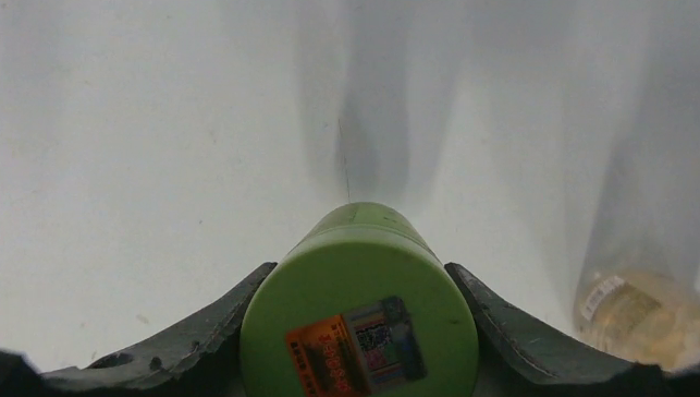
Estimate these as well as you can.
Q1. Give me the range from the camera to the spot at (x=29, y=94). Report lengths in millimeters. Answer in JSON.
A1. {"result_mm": 252}

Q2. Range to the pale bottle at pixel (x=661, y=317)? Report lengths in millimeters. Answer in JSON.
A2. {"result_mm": 162}

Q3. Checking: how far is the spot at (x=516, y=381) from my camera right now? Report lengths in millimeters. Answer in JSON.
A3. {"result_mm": 76}

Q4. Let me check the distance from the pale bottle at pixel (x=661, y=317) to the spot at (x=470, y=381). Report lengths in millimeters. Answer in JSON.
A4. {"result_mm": 110}

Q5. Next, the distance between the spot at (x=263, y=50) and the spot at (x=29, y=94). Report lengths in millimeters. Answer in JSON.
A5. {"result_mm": 129}

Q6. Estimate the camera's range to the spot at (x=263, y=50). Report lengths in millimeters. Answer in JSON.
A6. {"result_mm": 233}

